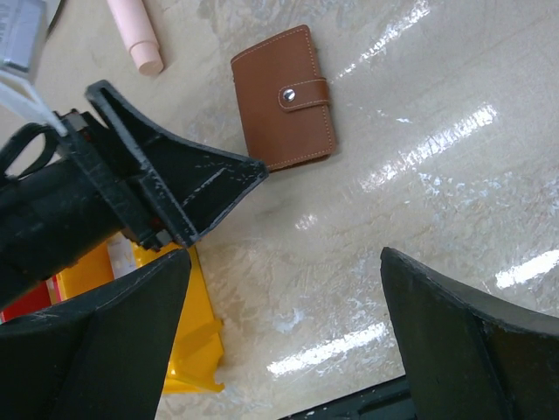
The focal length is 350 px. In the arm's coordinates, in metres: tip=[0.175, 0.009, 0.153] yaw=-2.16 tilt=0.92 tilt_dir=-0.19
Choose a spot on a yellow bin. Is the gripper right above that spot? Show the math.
Yellow bin: at (196, 352)
Where the gripper would land: (364, 229)
Offset right in the picture ≈ -0.137 m
Offset up in the picture ≈ -0.113 m
Picture right, in the arm's axes = (cos(yaw), sin(yaw)) = (cos(-2.16), sin(-2.16)) = (-0.556, -0.831)
Picture up, in the arm's axes = (-sin(yaw), cos(yaw)) = (0.831, -0.556)
Move = offset right · picture right + offset up · picture up = -0.137 · (-0.556, -0.831) + (-0.113) · (0.831, -0.556) = (-0.018, 0.177) m
Target = tip + move = (0.175, 0.009) + (-0.018, 0.177) = (0.157, 0.186) m
Length of the move = √((-0.018)² + 0.177²) = 0.178 m
Lined up (within 0.02 m)? 0.178 ≥ 0.02, so no
